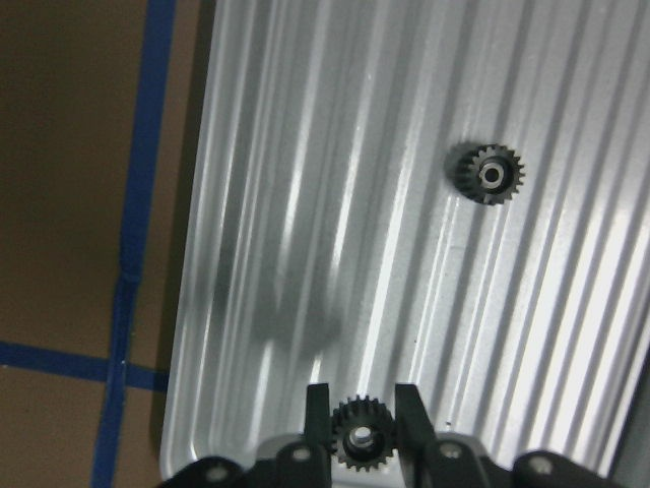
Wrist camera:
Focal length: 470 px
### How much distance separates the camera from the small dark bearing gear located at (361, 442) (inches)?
5.5 inches

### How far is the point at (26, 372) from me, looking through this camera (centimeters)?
18.8 centimeters

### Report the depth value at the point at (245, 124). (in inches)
6.8 inches

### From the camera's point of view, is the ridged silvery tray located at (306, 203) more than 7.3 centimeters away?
yes

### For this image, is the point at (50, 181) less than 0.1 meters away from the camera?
no

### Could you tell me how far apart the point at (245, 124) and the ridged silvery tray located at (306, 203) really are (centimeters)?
3.6 centimeters

